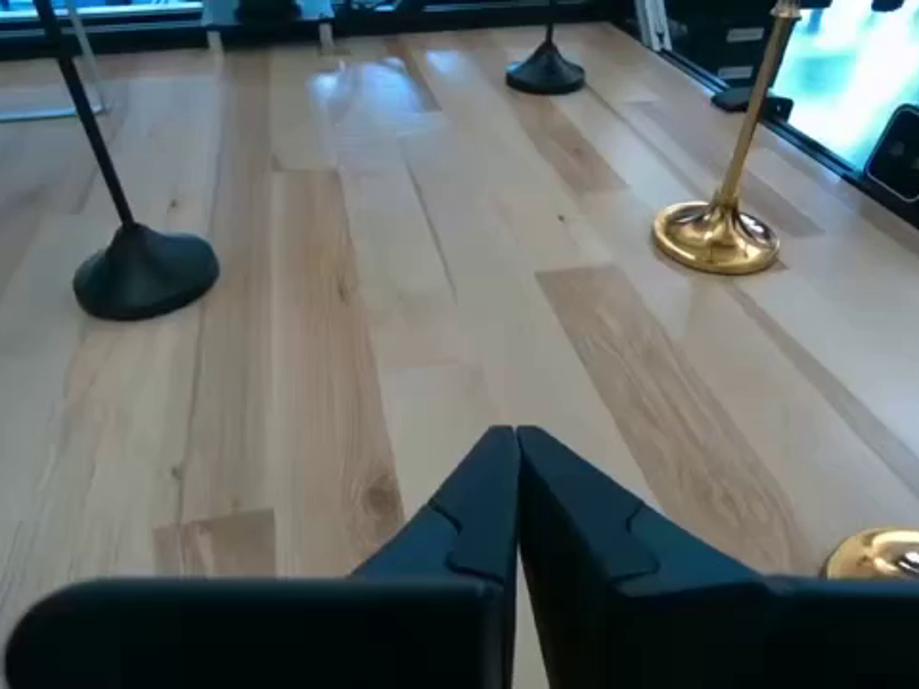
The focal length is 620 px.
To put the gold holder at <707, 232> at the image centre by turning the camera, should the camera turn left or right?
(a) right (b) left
(a)

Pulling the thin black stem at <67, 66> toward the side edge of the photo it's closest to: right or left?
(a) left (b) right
(a)

